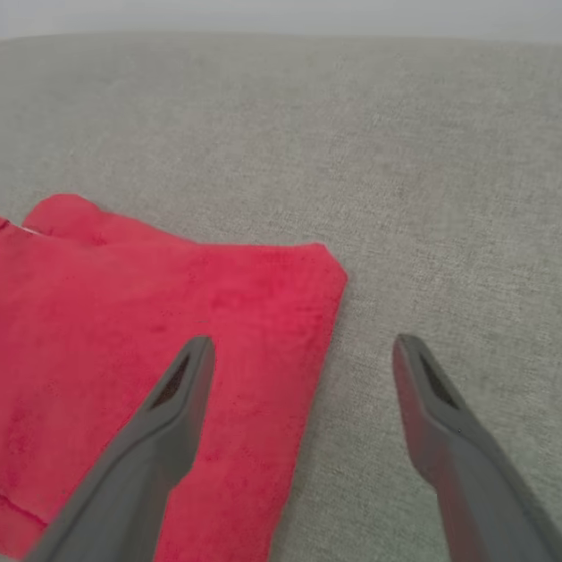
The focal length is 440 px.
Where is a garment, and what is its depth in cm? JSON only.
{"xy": [62, 363], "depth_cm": 17.0}
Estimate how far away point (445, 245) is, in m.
0.209
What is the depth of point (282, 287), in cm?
18.2
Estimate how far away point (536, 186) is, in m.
0.219
